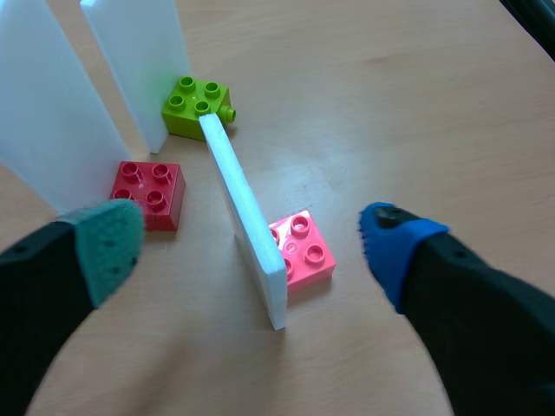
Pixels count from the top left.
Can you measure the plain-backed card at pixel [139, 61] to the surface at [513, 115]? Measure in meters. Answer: Approximately 0.239 m.
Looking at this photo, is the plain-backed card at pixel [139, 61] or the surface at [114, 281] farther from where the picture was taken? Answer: The plain-backed card at pixel [139, 61].
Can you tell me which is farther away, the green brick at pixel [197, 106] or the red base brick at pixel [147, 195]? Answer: The green brick.
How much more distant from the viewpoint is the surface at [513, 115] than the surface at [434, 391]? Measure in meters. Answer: Approximately 0.078 m.
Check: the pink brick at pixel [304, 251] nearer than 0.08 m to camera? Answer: No.
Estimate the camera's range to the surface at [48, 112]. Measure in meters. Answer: Approximately 0.124 m.
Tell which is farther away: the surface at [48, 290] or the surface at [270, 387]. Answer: The surface at [270, 387].
